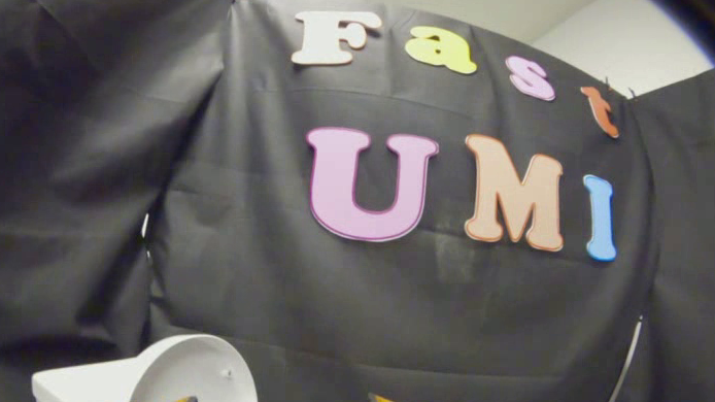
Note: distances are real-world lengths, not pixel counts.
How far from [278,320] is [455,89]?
33.07 inches

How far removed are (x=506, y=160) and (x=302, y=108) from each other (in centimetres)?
54.2

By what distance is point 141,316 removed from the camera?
57.7 cm

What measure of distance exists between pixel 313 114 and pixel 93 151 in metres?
0.525

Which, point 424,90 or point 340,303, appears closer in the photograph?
point 340,303

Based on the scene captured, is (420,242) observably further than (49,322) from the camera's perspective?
Yes

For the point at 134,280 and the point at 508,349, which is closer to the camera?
the point at 134,280

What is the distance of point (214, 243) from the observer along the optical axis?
2.359 ft

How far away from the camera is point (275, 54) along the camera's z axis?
90.1 cm

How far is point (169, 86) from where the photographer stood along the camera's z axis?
680 millimetres

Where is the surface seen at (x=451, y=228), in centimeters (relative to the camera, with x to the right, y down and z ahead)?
(22.1, 6.4, 76.8)

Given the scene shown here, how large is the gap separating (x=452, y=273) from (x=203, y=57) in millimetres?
915

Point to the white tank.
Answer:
[78, 400]

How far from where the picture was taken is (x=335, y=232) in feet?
2.449

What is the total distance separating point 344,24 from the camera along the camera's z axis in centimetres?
94.6

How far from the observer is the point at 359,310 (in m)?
0.695

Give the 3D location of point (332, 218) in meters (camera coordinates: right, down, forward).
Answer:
(-0.056, 0.043, 0.757)

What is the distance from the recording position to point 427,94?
875 millimetres
